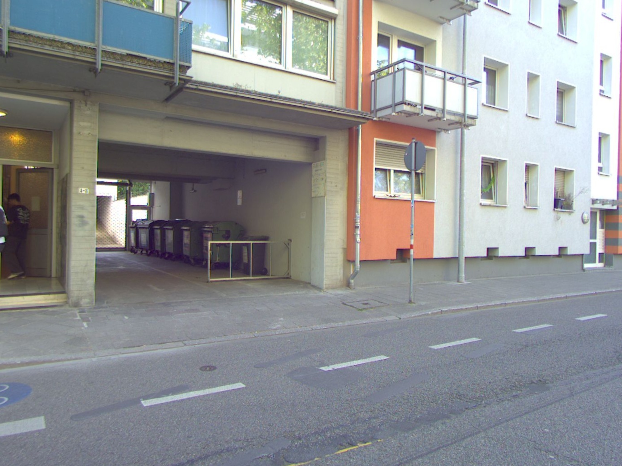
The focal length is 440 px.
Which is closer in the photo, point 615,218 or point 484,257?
point 484,257

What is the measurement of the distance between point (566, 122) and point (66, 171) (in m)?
15.4

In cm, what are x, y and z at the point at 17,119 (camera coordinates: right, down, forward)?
(-591, -221, 845)

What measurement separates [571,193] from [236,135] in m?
12.4

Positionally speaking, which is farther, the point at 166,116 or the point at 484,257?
the point at 484,257

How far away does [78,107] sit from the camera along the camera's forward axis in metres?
7.11

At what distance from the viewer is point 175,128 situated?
339 inches

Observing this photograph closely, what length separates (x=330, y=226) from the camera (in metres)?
10.2

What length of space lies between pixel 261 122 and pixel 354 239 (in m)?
3.31

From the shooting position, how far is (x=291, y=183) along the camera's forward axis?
11447 millimetres

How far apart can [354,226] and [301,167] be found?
6.74 ft

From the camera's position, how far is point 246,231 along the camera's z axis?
44.5 ft

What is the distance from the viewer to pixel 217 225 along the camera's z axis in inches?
511

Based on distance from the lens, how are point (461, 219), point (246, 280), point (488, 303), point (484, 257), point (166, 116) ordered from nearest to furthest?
1. point (166, 116)
2. point (488, 303)
3. point (246, 280)
4. point (461, 219)
5. point (484, 257)

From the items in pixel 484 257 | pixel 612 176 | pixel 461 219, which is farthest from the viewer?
pixel 612 176

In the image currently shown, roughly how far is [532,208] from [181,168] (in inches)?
436

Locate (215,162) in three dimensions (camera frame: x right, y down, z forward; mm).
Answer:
(-3092, -2182, 13999)

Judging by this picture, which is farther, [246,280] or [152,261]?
[152,261]

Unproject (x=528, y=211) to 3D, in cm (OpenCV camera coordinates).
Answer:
(676, -65, 1447)

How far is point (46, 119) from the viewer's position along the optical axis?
8667mm

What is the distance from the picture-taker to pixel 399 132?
11165mm

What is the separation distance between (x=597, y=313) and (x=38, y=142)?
37.8 ft

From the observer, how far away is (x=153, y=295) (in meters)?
8.11
